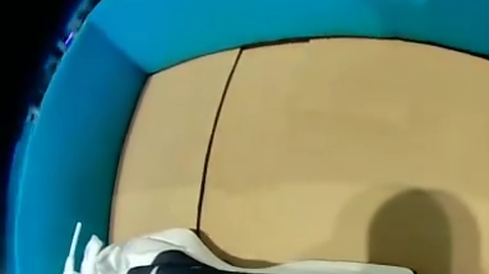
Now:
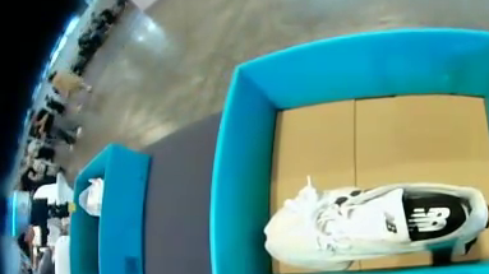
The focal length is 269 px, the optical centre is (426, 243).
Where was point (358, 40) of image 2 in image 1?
out of view
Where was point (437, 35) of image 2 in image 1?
out of view
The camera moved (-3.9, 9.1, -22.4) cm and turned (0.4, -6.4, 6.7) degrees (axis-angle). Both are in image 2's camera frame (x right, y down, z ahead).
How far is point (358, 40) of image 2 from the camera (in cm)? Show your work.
Same point in image 1: out of view, so can't triangulate
Depth ≈ 25.5 cm
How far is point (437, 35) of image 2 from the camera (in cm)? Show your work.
Same point in image 1: out of view, so can't triangulate
Depth ≈ 26.1 cm
